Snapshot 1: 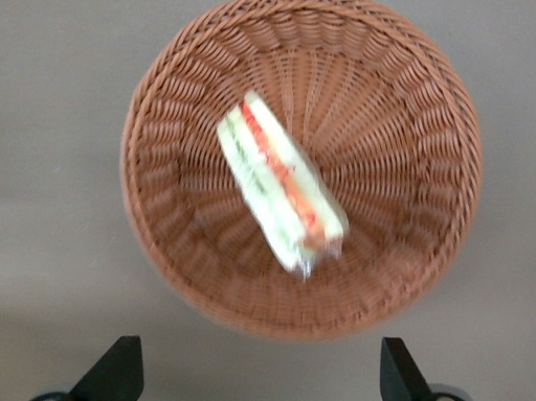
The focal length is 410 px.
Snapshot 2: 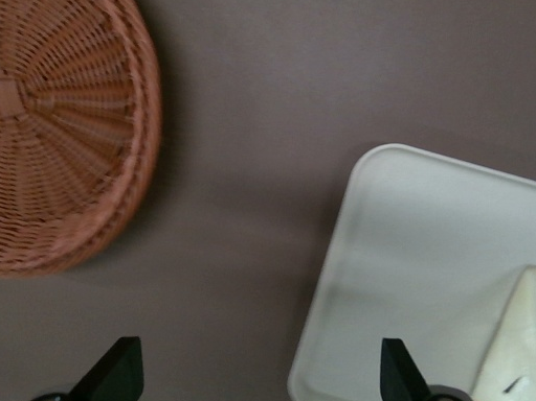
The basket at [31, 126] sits 35.9 centimetres from the camera.
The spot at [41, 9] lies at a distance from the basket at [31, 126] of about 9.3 centimetres.
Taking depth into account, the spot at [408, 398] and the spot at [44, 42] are 36.7 centimetres apart.
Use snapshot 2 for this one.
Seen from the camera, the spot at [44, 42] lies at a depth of 34.1 centimetres.
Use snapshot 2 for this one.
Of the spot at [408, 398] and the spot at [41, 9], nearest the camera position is the spot at [408, 398].
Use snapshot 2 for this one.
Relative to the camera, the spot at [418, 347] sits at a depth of 35.7 centimetres.
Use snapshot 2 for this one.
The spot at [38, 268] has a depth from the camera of 33.8 centimetres.
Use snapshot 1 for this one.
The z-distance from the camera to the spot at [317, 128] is 35.3 centimetres.
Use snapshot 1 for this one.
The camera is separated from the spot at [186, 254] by 37.7 centimetres.
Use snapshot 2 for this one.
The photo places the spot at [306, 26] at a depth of 32.1 centimetres.
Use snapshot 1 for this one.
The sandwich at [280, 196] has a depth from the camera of 28.6 centimetres.
